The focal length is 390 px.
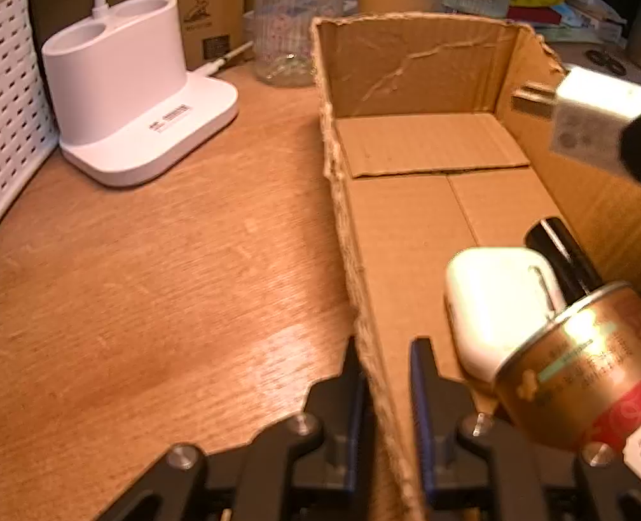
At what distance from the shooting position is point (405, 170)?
0.623 feet

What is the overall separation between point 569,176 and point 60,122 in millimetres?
280

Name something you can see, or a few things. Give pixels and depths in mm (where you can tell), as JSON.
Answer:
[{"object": "white case", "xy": [494, 307], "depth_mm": 119}, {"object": "black cylinder", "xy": [561, 250], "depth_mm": 135}, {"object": "charger", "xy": [605, 116], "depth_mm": 75}, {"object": "glass jar", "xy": [294, 14]}]

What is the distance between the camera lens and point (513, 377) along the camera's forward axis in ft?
0.29

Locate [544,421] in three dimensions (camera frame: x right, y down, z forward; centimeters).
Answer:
(5.4, 4.1, 7.9)

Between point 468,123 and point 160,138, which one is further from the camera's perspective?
point 468,123

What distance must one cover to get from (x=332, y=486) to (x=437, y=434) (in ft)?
0.08

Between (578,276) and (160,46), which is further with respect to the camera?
(160,46)

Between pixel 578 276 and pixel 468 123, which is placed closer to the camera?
pixel 578 276

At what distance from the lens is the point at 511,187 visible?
0.18 meters

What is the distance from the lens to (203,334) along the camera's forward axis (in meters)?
0.14

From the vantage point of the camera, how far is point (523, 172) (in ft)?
0.62

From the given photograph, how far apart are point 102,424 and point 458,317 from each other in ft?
0.43

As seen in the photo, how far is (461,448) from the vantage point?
0.235 ft

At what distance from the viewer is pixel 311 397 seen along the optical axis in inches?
3.70

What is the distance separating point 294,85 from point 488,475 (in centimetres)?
24.6

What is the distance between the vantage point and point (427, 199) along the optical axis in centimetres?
17.9

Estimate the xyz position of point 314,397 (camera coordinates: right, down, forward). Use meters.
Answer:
(-0.002, 0.034, 0.093)
